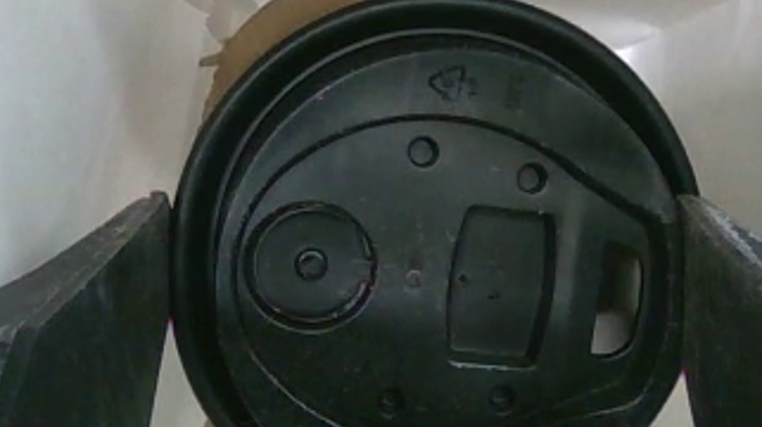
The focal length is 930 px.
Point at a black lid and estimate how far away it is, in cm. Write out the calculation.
Pixel: (426, 309)
Edge pixels: (173, 241), (679, 281)
Size in pixels = √((679 - 173)² + (281 - 241)²) = 508 px
Real size ≈ 7.7 cm
Distance from the camera = focal length · real size / size in pixels = 930 · 7.7 / 508 = 14.1 cm
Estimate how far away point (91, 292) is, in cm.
11.1
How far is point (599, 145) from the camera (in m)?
0.141
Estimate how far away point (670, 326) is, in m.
0.141
